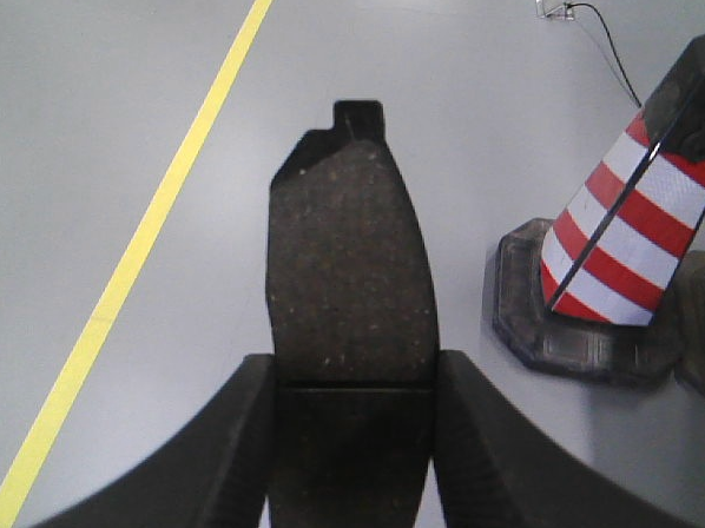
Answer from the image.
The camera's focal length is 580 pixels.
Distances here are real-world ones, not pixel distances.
point <153, 393> → point <585, 38> length ... 1643 mm
point <631, 431> → point <350, 283> length ... 1174 mm
point <658, 258> → point <521, 230> length ... 361 mm
depth reading for point <153, 393> ... 1166 mm
deeper object, point <350, 283> vs point <658, 258> ... point <658, 258>
far object point <585, 38> vs point <540, 191> ... point <585, 38>
additional distance point <521, 230> beyond point <631, 431> ... 205 mm
